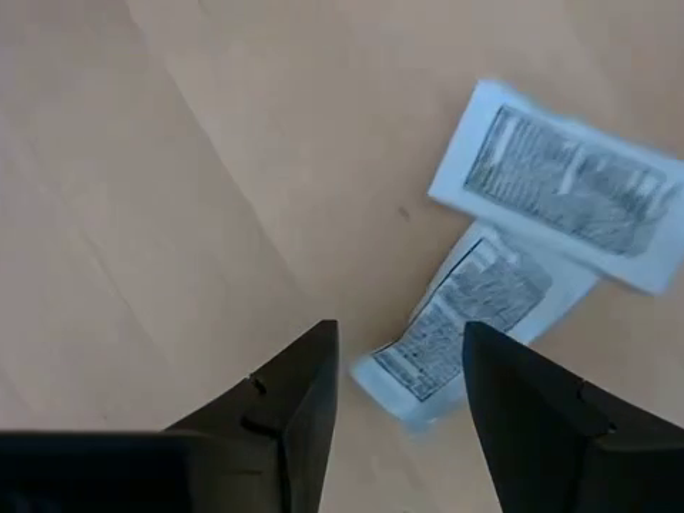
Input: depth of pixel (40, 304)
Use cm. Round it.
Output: 14 cm
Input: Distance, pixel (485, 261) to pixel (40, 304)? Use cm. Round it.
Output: 13 cm
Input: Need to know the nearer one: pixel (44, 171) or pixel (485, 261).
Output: pixel (485, 261)
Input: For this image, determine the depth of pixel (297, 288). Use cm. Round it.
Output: 13 cm
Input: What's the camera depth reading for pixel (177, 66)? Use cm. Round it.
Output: 13 cm
